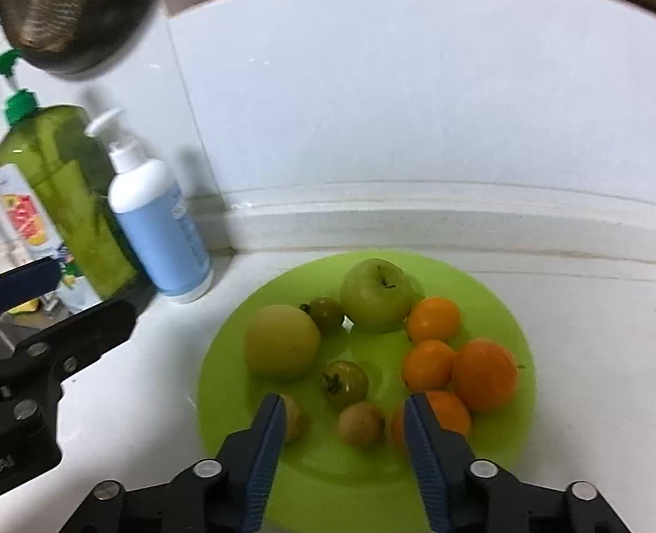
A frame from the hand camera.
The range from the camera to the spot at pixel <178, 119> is 29.1 cm.
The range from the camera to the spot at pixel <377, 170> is 29.8 cm.
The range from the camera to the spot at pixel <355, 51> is 23.2 cm.
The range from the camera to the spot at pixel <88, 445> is 21.1 cm.
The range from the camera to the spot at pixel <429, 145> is 27.2 cm.
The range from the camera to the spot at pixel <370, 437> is 17.5 cm.
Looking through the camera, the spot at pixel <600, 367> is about 19.4 cm away.
